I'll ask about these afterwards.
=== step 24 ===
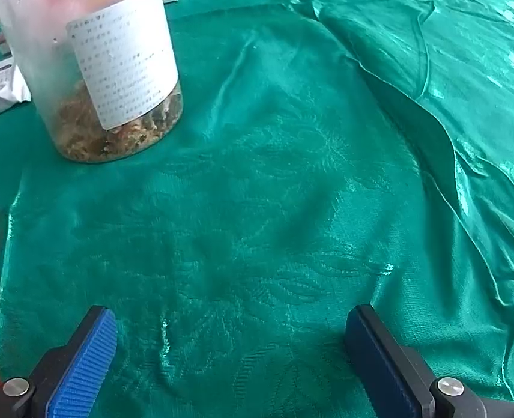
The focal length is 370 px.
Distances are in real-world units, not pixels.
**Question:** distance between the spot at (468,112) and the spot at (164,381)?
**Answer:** 0.217 m

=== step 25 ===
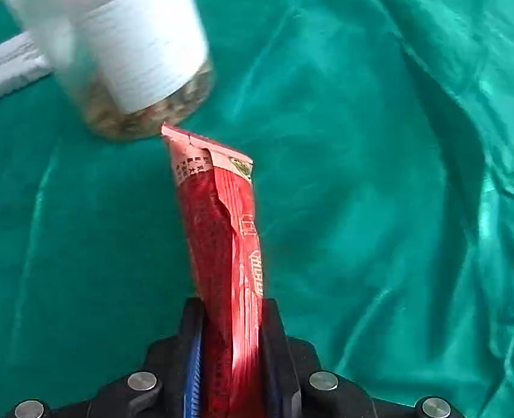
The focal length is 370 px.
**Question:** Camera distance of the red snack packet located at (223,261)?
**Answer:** 0.098 m

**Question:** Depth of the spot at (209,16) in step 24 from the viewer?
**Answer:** 0.299 m

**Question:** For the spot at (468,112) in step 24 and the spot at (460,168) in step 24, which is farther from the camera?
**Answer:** The spot at (468,112) in step 24

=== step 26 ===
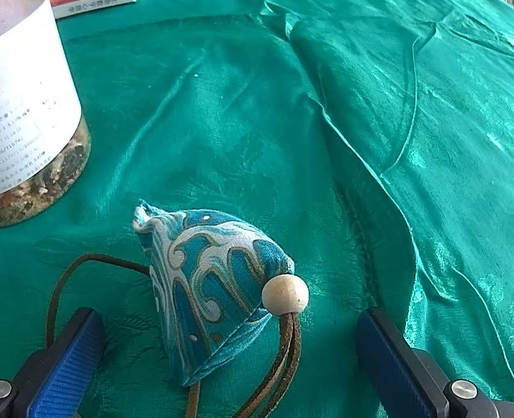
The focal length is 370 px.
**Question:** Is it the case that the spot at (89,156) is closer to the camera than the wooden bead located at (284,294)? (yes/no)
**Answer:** No

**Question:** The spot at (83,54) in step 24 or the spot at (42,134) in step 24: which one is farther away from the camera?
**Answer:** The spot at (42,134) in step 24

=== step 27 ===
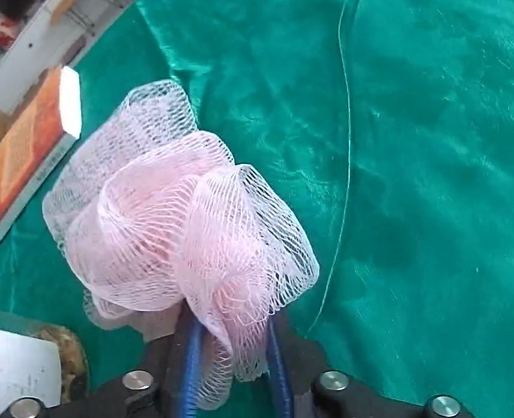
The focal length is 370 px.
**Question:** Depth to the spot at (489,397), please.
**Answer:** 0.085 m

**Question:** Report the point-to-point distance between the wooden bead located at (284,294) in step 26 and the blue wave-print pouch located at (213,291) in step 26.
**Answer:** 0.018 m

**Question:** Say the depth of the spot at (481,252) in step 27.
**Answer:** 0.103 m

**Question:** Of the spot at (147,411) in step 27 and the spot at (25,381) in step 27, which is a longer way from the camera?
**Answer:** The spot at (25,381) in step 27

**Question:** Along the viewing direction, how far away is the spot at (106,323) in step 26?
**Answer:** 0.113 m

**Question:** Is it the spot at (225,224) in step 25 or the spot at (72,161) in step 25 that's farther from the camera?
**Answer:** The spot at (72,161) in step 25

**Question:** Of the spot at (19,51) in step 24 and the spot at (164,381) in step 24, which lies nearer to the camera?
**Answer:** The spot at (164,381) in step 24

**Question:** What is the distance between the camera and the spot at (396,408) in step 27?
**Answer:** 0.070 m

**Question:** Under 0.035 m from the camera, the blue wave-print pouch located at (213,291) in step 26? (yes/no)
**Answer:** No

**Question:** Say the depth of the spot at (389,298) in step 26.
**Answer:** 0.120 m

